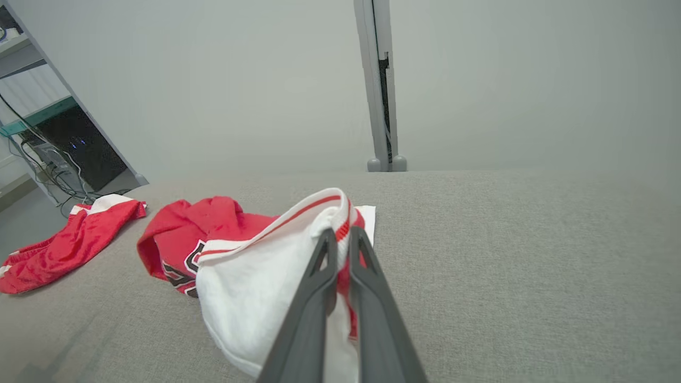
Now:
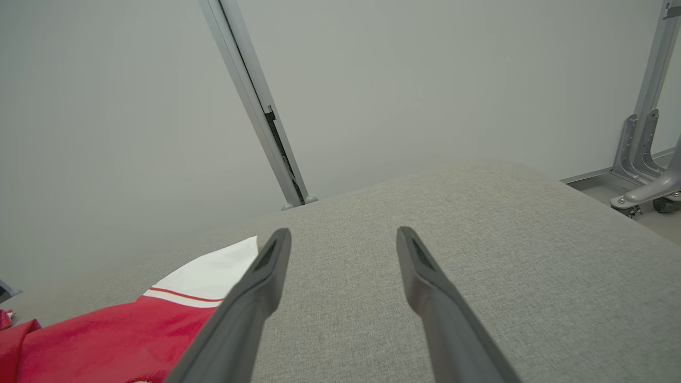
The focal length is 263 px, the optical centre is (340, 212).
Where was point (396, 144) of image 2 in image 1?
[515, 121]
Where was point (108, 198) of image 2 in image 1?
[220, 116]
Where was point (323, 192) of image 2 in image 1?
[414, 153]
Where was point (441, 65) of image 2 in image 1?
[609, 38]
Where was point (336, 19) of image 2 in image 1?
out of view
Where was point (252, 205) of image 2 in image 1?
[342, 150]
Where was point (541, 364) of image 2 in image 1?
out of view
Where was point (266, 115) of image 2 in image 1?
[380, 61]
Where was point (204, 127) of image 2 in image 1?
[315, 64]
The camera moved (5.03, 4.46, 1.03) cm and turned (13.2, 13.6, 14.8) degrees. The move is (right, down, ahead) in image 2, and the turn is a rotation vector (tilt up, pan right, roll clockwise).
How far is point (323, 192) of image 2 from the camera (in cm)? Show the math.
Match in image 1: (414, 153)
Lens distortion: small
Corrected for the turn = (414, 153) rotated by (-13.2, -13.6, -14.8) degrees = (340, 207)
Parallax in x = 340 − 323 = 17 px
Pixels from centre = 340 − 340 = 0 px
Depth = (focal length × move right − pixels from centre × move ahead) ÷ parallax = (263 × 5.03 − 0 × 1.03) ÷ 17 = (1322.89 − 0) ÷ 17 = 1322.89 ÷ 17 = 77.8 cm
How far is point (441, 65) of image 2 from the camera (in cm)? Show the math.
Match in image 1: (609, 38)
Lens distortion: too large to triangulate
Depth by eye ≈ 61.3 cm
